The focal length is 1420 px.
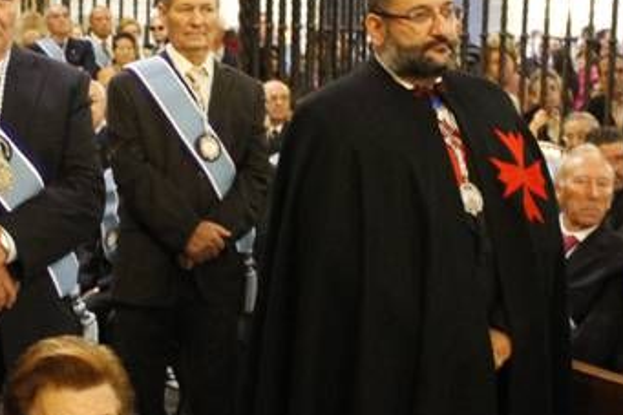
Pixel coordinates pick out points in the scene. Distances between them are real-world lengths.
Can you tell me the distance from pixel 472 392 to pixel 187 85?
1586 mm

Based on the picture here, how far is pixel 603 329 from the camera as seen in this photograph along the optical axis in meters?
3.94

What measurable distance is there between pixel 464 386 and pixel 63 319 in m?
0.94

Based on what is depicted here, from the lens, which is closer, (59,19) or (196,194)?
(196,194)

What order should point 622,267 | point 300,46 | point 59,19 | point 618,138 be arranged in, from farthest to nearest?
point 59,19 → point 300,46 → point 618,138 → point 622,267

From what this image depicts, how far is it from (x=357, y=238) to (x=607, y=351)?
100 cm

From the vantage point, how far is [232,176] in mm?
4367

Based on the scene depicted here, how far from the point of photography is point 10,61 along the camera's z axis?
3354mm

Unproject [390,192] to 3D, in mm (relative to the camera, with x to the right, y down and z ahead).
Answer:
(176, -33, 3247)

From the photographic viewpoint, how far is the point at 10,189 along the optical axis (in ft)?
10.5

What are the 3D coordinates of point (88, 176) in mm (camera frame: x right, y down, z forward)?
(-531, -74, 3359)

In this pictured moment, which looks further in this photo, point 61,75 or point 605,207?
point 605,207

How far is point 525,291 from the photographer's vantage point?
3.30 m

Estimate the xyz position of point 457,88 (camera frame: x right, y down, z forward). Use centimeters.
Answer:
(35, -28, 343)

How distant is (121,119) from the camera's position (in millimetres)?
4307

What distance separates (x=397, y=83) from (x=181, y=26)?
124 centimetres

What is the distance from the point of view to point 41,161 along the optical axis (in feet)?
10.8

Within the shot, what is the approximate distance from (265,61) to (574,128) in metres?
2.13

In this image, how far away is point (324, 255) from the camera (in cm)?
327

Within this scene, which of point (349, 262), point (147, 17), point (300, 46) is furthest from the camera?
point (147, 17)

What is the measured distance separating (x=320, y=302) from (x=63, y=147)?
71 centimetres

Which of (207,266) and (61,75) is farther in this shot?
(207,266)

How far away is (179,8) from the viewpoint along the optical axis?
14.4 ft
